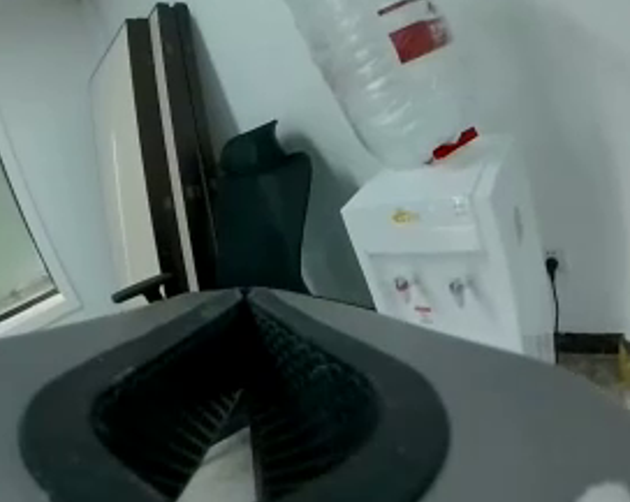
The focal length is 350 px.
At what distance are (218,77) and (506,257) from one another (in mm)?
1305

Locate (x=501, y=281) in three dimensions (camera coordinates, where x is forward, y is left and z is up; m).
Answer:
(0.579, -0.302, -0.062)

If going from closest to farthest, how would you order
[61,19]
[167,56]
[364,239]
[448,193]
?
[448,193], [364,239], [167,56], [61,19]

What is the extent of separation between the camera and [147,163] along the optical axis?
1.296m

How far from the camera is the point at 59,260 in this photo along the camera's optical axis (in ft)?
6.758

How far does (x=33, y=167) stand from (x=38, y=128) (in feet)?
0.895

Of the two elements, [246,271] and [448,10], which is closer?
[448,10]

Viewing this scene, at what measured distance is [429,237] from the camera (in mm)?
599

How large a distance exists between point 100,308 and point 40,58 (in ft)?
6.017

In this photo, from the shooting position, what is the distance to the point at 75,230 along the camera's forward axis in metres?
2.079

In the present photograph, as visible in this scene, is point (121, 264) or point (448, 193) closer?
point (448, 193)

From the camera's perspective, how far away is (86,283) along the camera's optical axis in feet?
7.218

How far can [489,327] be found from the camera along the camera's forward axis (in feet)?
2.170

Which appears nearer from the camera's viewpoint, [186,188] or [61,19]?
[186,188]

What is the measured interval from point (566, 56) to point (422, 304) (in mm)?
620

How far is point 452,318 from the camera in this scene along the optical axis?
706 mm

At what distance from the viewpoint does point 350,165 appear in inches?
46.83

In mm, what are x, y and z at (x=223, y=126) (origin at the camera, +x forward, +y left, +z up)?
(1491, 416, 558)

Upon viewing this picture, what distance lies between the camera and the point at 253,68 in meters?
1.200

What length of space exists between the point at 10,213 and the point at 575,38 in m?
2.959

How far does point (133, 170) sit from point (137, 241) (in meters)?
0.342

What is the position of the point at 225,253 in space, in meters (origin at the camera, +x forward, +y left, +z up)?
(1.355, 0.339, -0.018)

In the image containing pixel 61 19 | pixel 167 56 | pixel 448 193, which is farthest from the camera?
pixel 61 19
